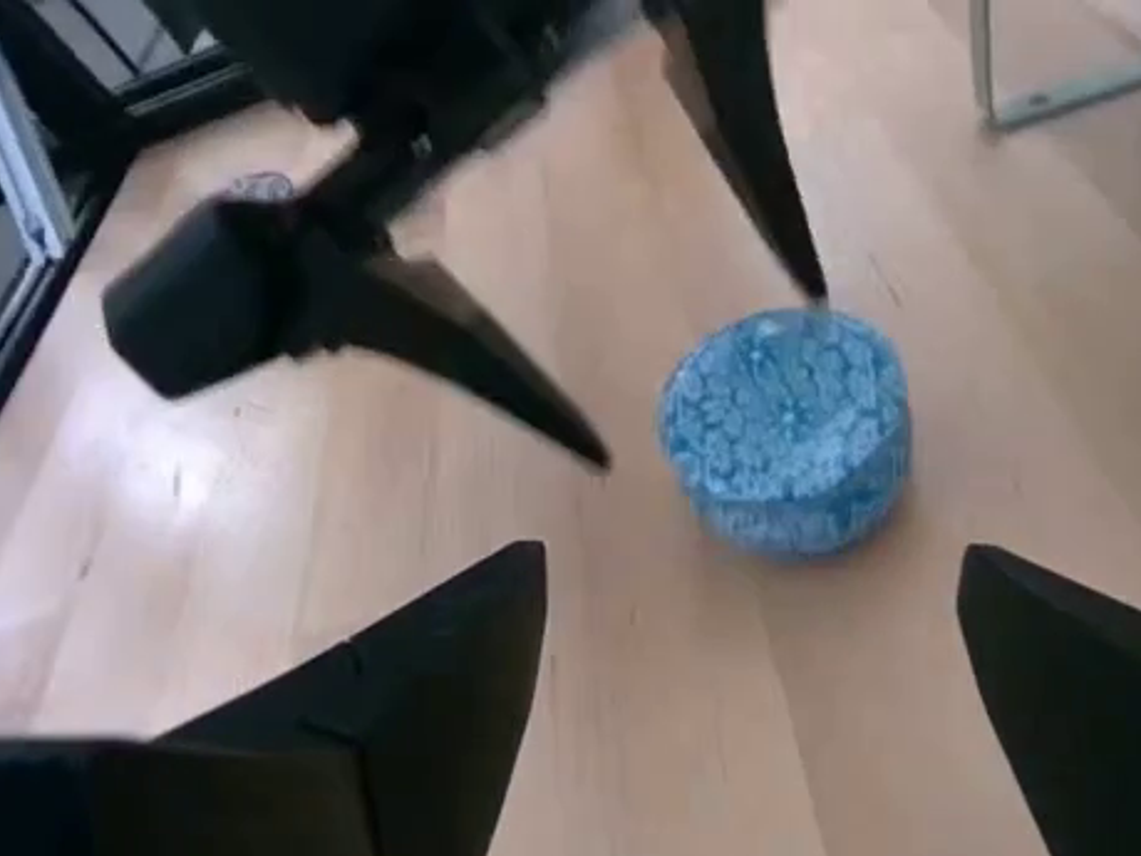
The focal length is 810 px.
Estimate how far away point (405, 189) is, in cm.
17.4
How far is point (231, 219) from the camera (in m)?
0.164
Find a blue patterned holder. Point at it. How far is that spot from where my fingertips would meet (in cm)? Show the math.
Where the fingertips would meet: pixel (763, 581), depth ≈ 10.9 cm
Blue patterned holder: pixel (785, 398), depth ≈ 19.7 cm
Ahead = object depth - fingertip depth = 19.7 - 10.9 = 8.8 cm
Right of the fingertips ≈ 1.4 cm
Down from the fingertips ≈ -3.0 cm
Straight-line distance = √(ahead² + right² + down²) = √(8.8² + 1.4² + (-3.0)²) = 9.4 cm
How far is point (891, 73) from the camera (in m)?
0.333
